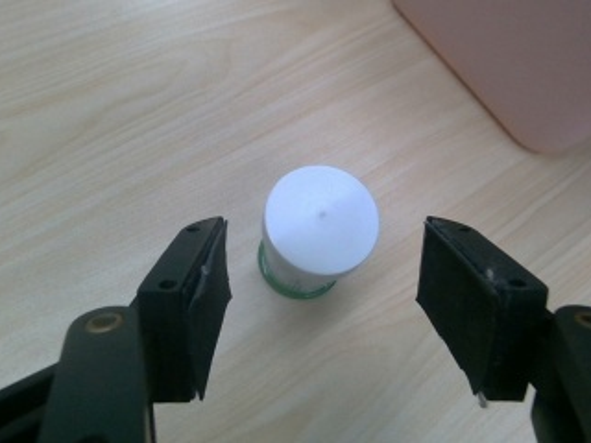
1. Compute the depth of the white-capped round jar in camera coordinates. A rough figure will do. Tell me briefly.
Somewhere near 13 cm.
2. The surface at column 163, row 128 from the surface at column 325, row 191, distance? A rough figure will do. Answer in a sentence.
It comes to 10 cm.
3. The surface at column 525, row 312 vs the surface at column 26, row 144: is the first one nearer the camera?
Yep
